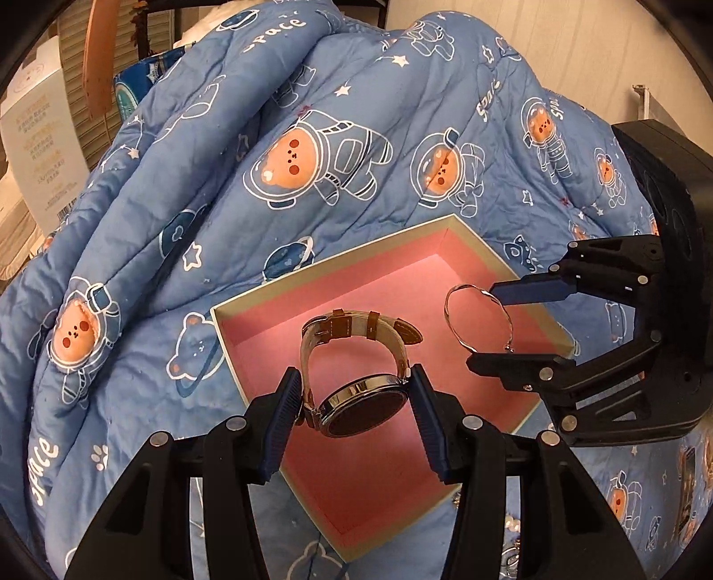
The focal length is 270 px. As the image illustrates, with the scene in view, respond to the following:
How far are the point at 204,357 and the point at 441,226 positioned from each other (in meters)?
0.208

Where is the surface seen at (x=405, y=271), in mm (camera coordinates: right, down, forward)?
(43, -25, 232)

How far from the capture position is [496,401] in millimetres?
174

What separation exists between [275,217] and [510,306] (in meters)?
0.195

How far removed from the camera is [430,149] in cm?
21.3

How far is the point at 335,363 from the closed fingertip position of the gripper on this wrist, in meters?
0.052

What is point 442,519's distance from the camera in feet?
0.406

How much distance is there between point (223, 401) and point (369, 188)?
0.630 feet

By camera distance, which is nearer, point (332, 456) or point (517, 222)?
point (332, 456)

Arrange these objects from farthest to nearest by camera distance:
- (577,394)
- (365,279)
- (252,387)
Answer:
1. (365,279)
2. (252,387)
3. (577,394)

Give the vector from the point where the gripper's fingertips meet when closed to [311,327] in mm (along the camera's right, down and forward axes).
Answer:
(-22, -22, 4)

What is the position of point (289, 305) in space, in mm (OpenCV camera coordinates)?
(-44, 4, 180)

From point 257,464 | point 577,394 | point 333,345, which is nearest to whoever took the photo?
point 257,464

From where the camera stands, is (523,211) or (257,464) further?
(523,211)

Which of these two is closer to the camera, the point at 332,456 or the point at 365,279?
the point at 332,456

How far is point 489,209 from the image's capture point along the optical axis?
272mm

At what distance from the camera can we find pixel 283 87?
0.202 meters

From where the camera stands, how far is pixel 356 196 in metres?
0.210

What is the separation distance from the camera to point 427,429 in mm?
84

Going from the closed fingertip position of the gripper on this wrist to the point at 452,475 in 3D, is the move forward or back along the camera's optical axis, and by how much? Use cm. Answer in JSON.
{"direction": "back", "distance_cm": 6.9}

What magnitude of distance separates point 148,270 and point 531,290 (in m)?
0.253

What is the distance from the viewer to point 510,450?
0.065 m

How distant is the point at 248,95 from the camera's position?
0.151m

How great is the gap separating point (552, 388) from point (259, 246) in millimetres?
206

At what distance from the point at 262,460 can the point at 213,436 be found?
1.7cm

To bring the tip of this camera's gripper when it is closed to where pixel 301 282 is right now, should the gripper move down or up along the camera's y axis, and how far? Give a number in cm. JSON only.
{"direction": "up", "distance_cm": 4.6}

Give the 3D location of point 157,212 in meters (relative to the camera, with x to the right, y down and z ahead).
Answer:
(-0.130, -0.057, 0.137)
